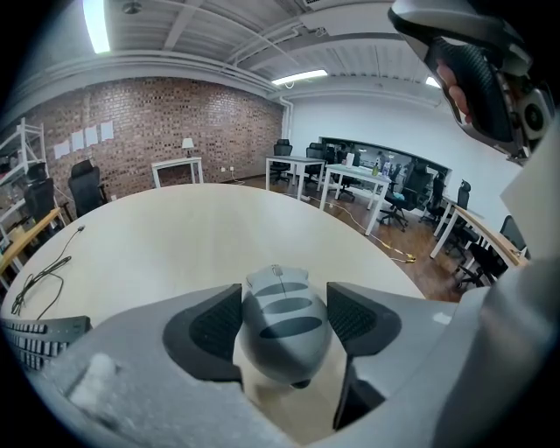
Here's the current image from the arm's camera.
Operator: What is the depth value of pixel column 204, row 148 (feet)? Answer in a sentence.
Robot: From the viewpoint of this photo, pixel column 204, row 148 is 7.6 ft away.
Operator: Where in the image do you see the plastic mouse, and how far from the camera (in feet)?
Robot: column 282, row 326, 0.2 ft
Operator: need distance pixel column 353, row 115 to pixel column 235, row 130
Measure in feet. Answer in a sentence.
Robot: Pixel column 235, row 130 lies at a distance from pixel column 353, row 115 of about 9.6 ft.
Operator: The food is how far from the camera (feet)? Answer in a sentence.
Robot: I can't spot any food.
